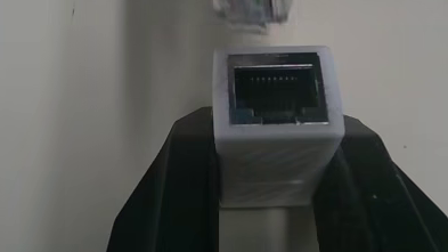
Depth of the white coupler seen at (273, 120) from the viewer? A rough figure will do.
Roughly 7 cm.

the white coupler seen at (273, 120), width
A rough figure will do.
Roughly 2 cm.

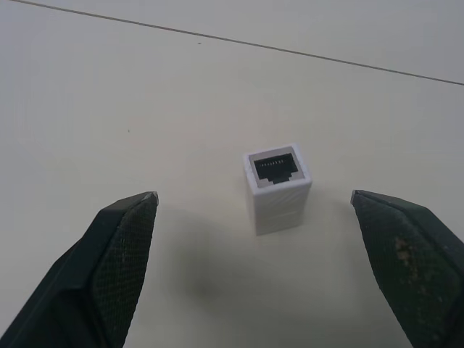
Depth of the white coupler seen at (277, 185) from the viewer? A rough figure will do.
Roughly 10 cm.

